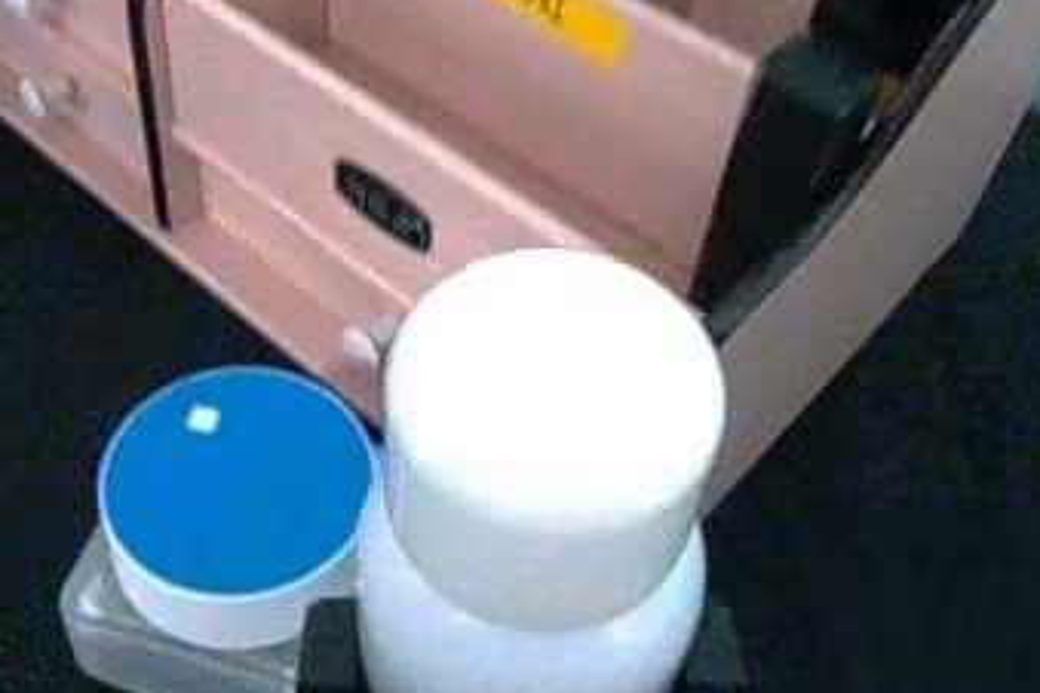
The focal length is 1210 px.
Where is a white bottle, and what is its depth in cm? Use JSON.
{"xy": [532, 556], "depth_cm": 11.6}
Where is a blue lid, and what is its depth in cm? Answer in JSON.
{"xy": [237, 470], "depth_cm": 23.6}
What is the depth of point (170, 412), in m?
0.24
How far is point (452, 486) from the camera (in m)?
0.11
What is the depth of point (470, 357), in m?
0.12
